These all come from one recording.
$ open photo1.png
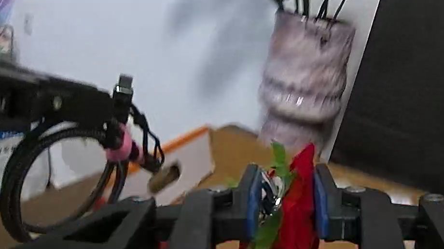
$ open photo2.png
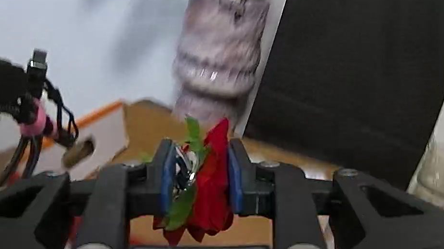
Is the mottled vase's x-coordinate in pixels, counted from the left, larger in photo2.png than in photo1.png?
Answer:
no
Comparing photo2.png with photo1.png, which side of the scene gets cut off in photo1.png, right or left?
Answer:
right
